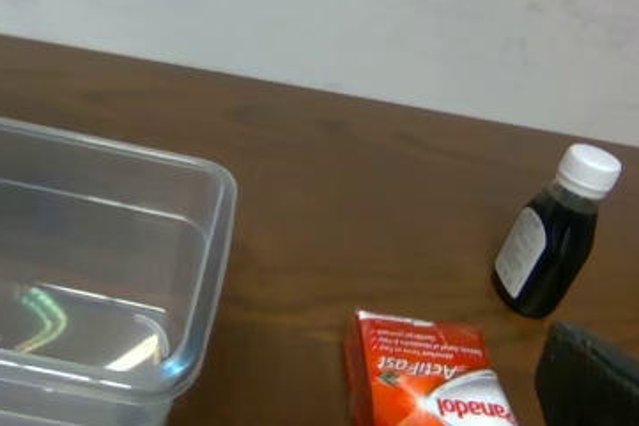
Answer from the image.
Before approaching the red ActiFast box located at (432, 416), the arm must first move 8 cm right and 13 cm down.
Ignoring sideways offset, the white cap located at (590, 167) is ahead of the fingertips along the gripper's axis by 22 cm.
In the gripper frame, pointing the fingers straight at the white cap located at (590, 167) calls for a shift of 19 cm right and 7 cm down.
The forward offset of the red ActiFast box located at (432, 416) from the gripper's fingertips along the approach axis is 11 cm.
